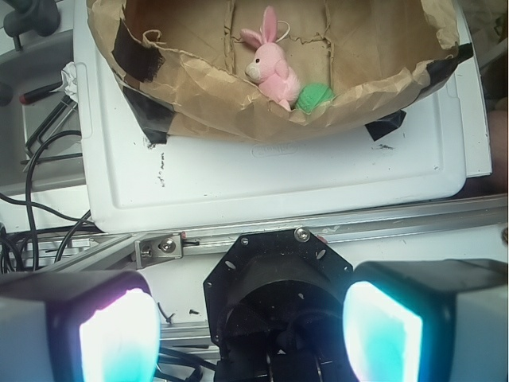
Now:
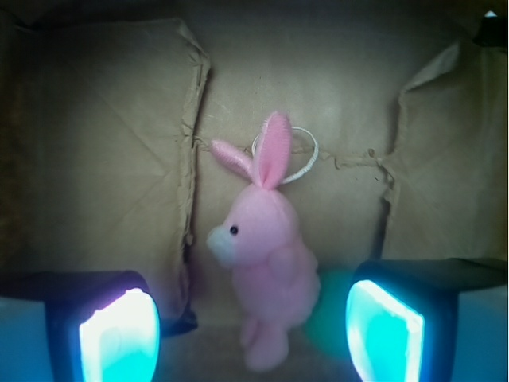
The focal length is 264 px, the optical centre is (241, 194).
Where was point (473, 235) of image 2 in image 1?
[380, 67]
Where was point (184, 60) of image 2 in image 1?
out of view
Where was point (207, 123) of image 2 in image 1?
[236, 29]
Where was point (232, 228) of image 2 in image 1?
[257, 59]
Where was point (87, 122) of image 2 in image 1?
[175, 35]
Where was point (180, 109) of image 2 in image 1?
[222, 23]
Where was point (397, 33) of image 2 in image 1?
out of view
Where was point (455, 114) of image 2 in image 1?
[355, 9]
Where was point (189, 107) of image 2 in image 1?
[227, 20]
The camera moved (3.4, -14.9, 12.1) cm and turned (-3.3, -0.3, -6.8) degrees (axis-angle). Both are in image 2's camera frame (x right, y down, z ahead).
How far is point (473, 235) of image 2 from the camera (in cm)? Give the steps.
Match in image 1: (380, 67)
Lens distortion: too large to triangulate
Depth by eye ≈ 13.1 cm
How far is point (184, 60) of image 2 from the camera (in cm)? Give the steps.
Match in image 1: out of view, so can't triangulate
Depth by eye ≈ 12.8 cm
